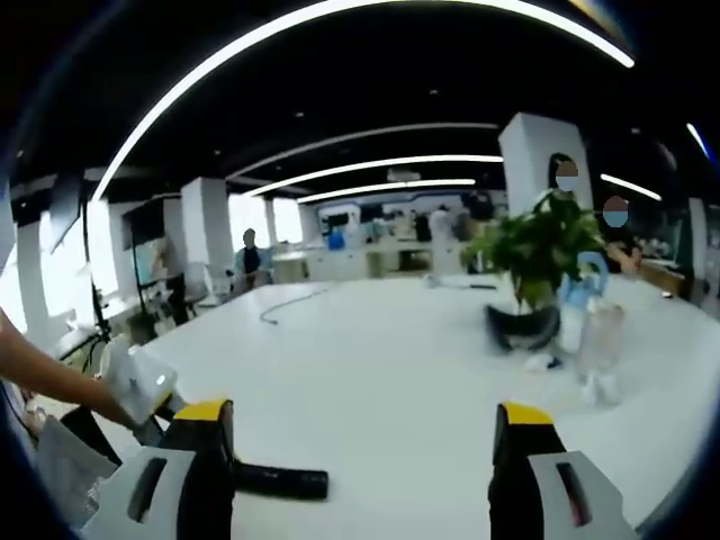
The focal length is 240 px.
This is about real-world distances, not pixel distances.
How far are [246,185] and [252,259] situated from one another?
314.8cm

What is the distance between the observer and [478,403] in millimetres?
300

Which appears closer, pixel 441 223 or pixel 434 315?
pixel 434 315

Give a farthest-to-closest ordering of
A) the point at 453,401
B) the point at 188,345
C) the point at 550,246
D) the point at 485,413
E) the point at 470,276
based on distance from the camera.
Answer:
the point at 470,276, the point at 188,345, the point at 550,246, the point at 453,401, the point at 485,413

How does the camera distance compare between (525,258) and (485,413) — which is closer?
(485,413)

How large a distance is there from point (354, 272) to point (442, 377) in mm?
2631

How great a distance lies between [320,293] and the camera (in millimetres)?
1055

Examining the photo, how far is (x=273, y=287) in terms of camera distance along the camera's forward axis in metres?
1.31

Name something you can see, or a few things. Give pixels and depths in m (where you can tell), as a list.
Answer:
- cable (275, 322)
- table (394, 381): 0.392 m

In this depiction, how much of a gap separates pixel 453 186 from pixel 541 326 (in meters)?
5.24

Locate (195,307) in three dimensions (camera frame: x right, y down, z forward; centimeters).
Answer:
(-241.4, 24.2, 281.6)

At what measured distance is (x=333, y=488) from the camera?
0.20 m

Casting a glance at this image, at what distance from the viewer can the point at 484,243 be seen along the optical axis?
1.785 ft

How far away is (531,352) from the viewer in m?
0.39

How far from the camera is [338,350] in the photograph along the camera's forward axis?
1.730 feet

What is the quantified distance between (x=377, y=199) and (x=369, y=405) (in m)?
5.14

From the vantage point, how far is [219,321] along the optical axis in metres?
0.81

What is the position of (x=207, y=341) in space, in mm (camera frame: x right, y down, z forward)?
(-490, 160, 626)
